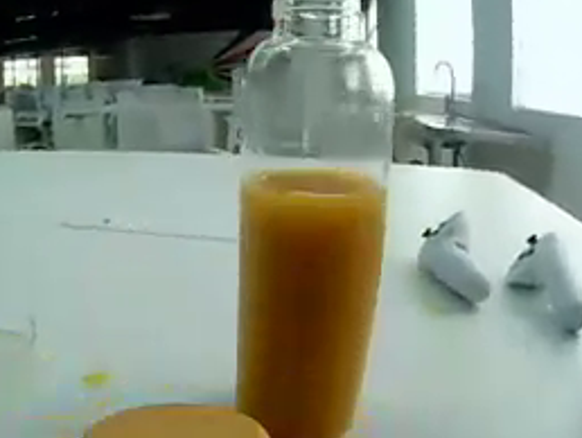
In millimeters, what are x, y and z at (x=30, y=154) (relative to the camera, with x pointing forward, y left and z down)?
(1054, 642, -164)

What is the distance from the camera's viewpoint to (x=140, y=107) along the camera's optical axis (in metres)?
2.71

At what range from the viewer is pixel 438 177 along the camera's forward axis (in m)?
0.93

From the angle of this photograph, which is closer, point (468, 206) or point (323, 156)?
point (323, 156)

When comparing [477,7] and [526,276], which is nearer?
[526,276]

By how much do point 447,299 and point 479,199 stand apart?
42.8 centimetres

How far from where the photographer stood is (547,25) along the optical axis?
1542 millimetres

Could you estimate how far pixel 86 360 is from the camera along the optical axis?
275mm

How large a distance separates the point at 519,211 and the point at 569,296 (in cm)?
40.4

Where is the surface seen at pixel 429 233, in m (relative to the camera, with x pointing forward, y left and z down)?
(0.471, -0.142, 0.015)

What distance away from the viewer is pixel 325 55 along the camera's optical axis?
17.7 centimetres

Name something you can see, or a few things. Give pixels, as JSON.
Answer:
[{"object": "uncapped glass bottle", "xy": [312, 260]}]

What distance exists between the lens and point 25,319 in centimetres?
31.5

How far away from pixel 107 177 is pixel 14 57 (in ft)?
16.53

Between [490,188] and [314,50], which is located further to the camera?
[490,188]

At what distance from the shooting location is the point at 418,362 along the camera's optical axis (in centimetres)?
30.2

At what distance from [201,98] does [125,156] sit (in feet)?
6.45

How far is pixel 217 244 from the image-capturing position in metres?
0.50
